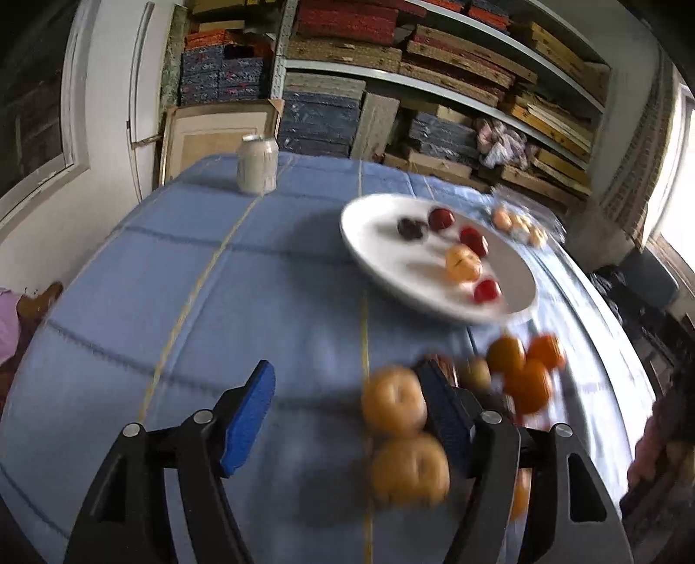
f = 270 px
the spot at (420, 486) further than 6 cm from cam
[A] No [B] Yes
B
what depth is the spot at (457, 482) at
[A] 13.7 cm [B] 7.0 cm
A
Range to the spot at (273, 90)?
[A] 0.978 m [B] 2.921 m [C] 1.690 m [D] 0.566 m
A
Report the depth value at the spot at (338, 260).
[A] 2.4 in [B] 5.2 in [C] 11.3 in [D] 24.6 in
C
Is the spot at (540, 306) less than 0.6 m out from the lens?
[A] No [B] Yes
B
